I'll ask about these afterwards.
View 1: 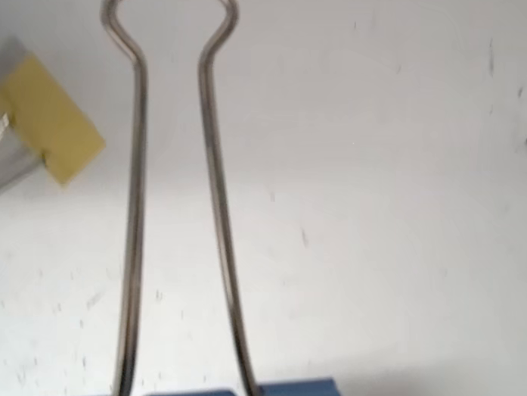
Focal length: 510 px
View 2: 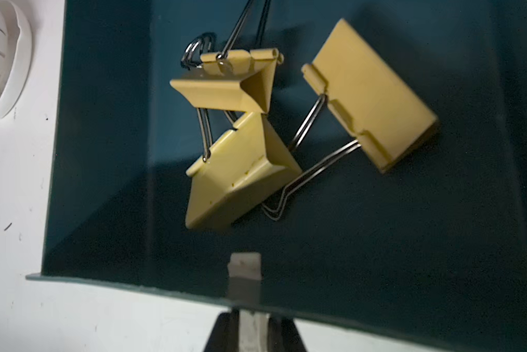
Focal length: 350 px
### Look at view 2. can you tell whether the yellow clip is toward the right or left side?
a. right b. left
a. right

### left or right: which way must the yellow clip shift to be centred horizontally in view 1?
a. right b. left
a. right

